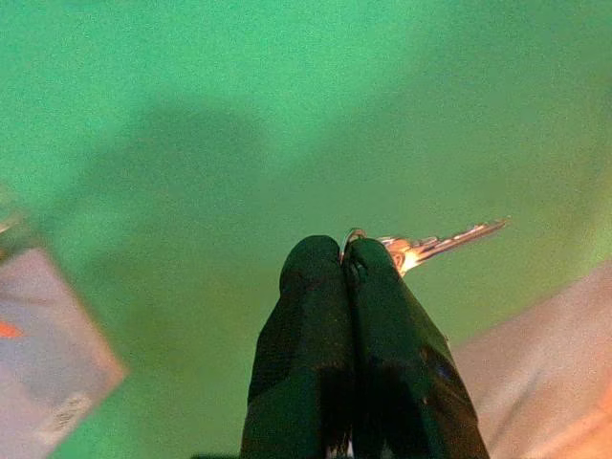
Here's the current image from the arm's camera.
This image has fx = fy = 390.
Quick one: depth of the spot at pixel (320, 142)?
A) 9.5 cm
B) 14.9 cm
B)
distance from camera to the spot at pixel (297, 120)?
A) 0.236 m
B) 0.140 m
B)
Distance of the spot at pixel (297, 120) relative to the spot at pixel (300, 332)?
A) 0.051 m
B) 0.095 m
B)
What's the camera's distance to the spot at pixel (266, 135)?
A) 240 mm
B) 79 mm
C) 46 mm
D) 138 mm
D)
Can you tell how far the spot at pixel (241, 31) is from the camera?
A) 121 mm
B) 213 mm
A)
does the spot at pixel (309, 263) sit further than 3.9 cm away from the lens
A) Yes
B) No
A)
